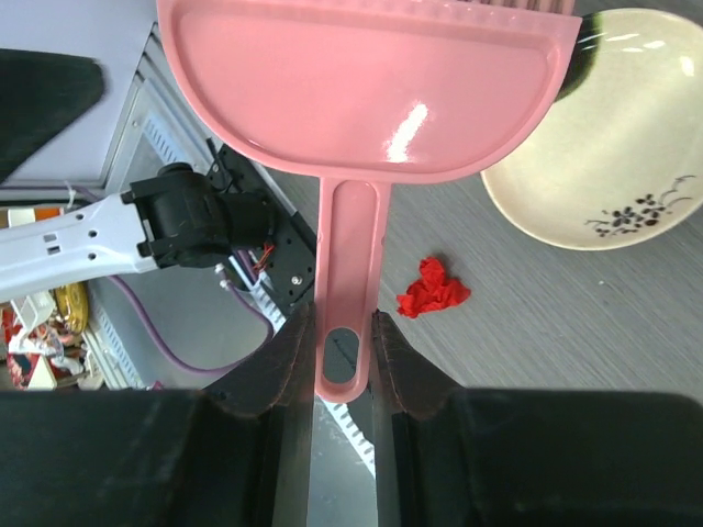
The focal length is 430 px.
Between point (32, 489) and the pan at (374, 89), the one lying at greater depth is the pan at (374, 89).
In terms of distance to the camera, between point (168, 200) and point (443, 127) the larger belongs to point (168, 200).
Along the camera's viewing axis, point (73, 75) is 154 millimetres out.
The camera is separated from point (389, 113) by 122 millimetres.
